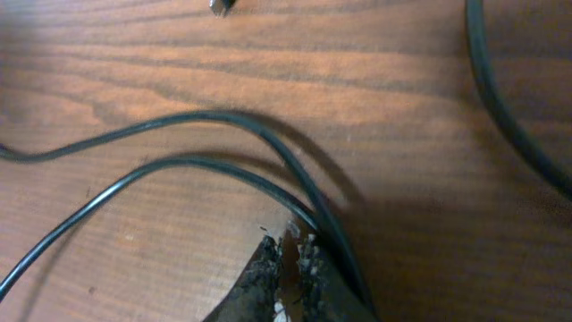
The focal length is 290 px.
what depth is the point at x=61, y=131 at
Approximately 0.165m.
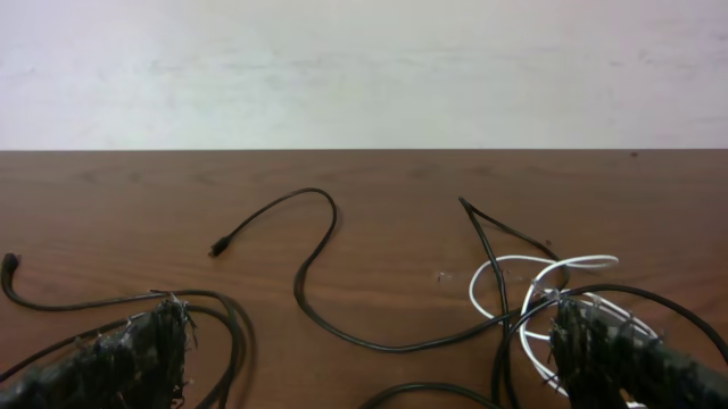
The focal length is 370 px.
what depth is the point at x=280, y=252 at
Approximately 0.392m.
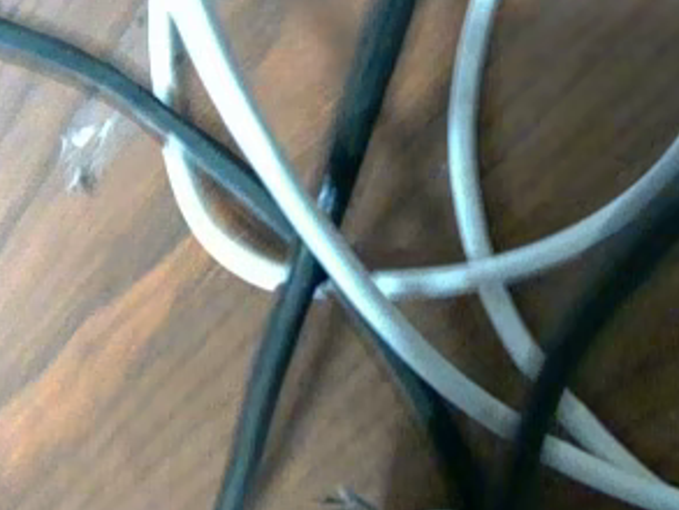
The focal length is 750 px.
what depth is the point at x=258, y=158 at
Approximately 0.095m.
